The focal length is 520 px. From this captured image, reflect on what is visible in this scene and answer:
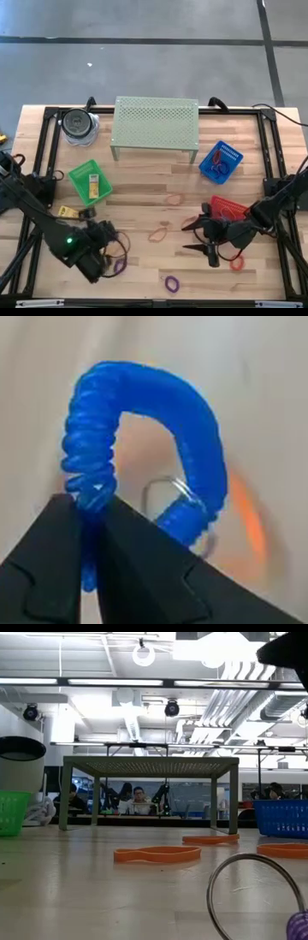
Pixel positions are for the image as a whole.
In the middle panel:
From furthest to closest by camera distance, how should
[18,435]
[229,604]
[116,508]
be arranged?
[18,435], [116,508], [229,604]

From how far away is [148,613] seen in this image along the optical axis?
0.220 ft

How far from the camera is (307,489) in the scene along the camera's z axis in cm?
21.1

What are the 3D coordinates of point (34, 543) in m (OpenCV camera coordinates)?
(-0.019, 0.012, 0.080)

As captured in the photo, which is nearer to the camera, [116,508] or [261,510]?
[116,508]

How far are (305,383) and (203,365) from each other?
0.125 feet

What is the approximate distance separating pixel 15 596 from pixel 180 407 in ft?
0.230

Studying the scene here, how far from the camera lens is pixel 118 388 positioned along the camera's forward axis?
0.377 ft

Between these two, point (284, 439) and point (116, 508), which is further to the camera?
point (284, 439)

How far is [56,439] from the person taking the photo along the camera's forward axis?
0.207 metres

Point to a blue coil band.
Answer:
(134, 454)

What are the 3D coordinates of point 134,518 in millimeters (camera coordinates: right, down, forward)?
(-4, 9, 94)

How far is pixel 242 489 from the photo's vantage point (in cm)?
21.0

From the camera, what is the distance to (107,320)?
0.209 meters

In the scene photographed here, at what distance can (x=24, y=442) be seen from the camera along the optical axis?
0.207 m

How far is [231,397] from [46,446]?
0.246ft

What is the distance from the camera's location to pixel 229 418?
8.28 inches

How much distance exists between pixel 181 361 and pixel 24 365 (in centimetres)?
6.4
